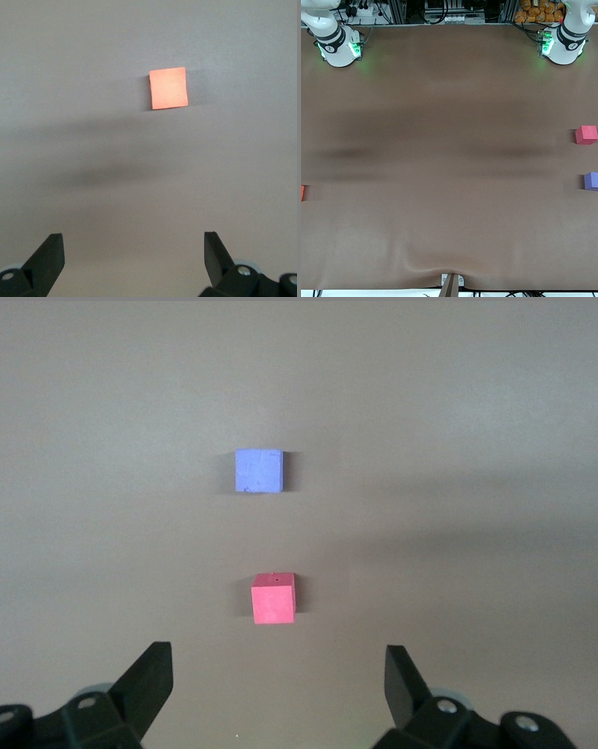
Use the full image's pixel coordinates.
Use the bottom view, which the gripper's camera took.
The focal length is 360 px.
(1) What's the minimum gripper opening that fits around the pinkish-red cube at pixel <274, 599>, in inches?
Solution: 2.5 inches
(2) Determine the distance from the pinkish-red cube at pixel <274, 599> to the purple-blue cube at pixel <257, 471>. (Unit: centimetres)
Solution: 18.7 centimetres
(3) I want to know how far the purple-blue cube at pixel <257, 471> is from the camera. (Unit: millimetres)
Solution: 497 millimetres
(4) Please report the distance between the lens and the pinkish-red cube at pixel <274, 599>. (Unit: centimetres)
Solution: 53.4 centimetres
